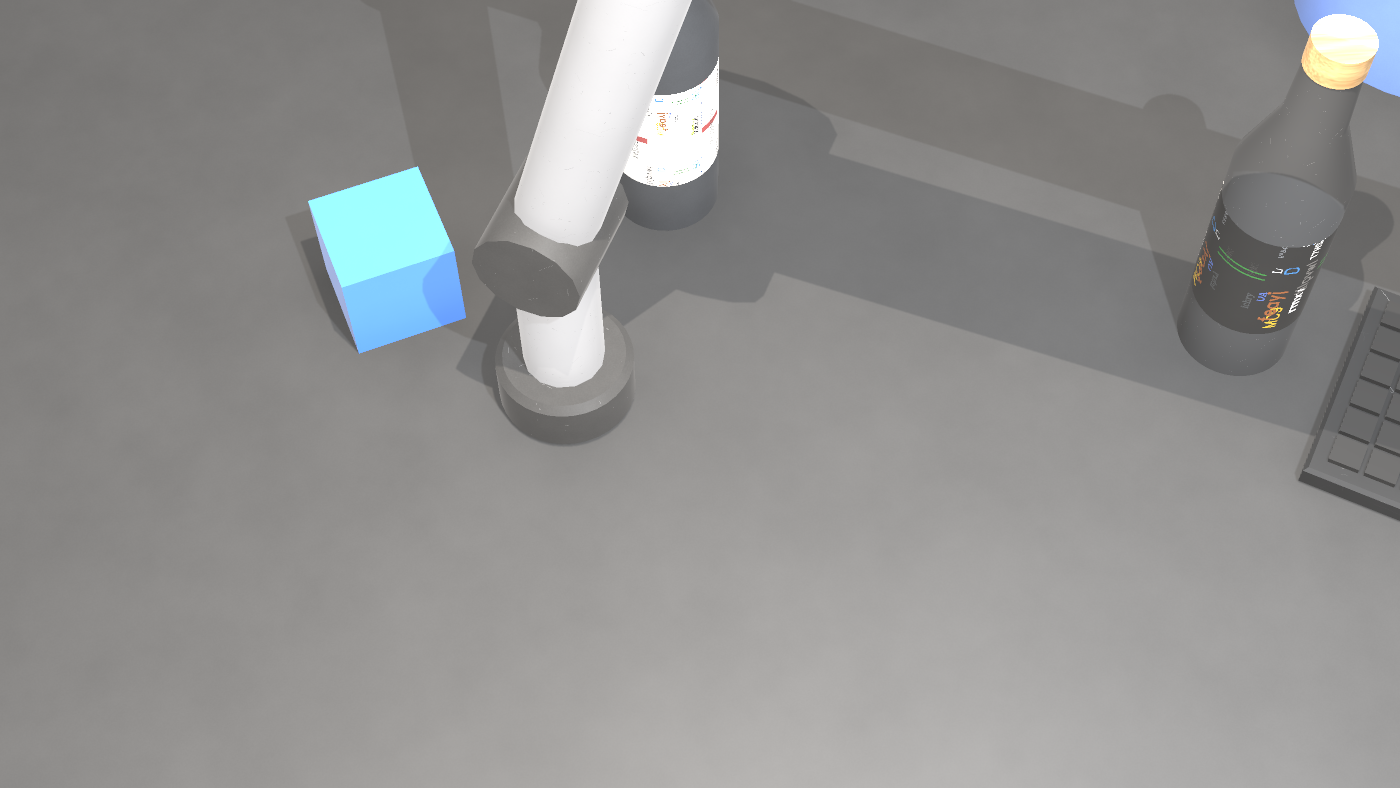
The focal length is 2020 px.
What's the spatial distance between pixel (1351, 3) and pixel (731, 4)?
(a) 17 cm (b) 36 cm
(b)
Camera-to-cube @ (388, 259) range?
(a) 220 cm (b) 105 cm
(b)
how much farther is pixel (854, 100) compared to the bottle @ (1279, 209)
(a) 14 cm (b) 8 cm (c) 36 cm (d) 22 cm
(d)
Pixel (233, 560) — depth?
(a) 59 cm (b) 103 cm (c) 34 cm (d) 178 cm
(b)
